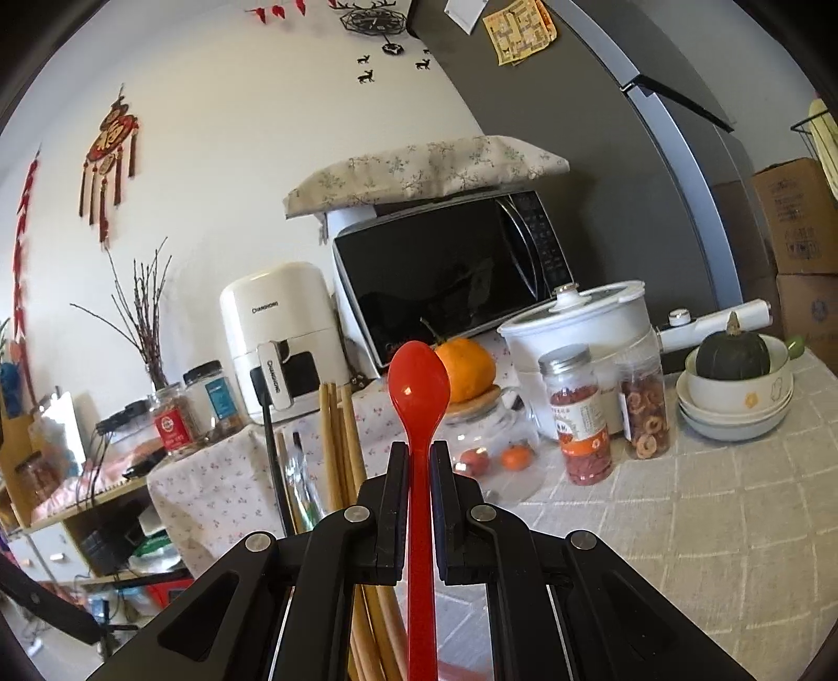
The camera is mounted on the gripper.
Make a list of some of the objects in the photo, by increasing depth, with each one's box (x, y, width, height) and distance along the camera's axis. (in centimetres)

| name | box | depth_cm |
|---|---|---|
| glass jar | [616, 332, 53, 127] | 28.3 |
| glass jar | [538, 344, 75, 141] | 29.4 |
| white electric pot | [498, 280, 273, 160] | 32.7 |
| orange pumpkin | [435, 338, 61, 65] | 34.4 |
| glass jar | [150, 383, 51, 72] | 50.1 |
| glass jar | [183, 360, 61, 83] | 54.0 |
| white air fryer | [220, 262, 129, 161] | 54.9 |
| black microwave oven | [333, 190, 239, 180] | 57.8 |

